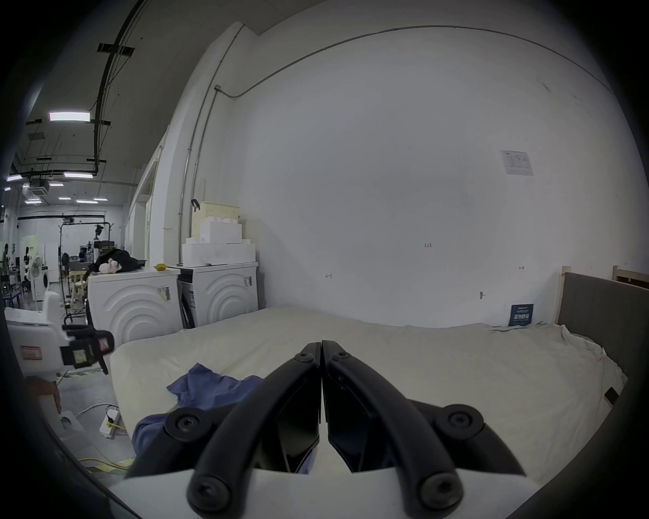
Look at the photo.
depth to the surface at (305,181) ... 1.37m
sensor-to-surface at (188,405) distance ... 0.33m
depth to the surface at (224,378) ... 0.49m
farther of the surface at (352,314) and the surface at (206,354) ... the surface at (352,314)
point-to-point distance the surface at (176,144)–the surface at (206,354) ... 2.12m
